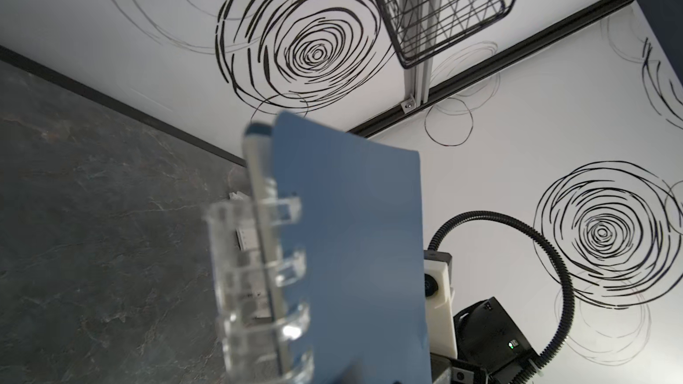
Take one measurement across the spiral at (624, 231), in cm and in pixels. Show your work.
Real size ≈ 31.2 cm
Endpoints: (599, 306), (645, 169)
Size in pixels = √((645 − 599)² + (306 − 169)²) = 145 px
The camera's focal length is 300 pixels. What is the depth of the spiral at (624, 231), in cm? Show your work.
Distance from the camera = focal length × real size / size in pixels = 300 × 31.2 / 145 = 64.6 cm
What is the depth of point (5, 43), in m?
0.274
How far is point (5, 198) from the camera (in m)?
0.216
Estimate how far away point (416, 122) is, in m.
0.773
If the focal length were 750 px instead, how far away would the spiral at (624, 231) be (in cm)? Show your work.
Distance from the camera = focal length × real size / size in pixels = 750 × 31.2 / 145 = 161.4 cm
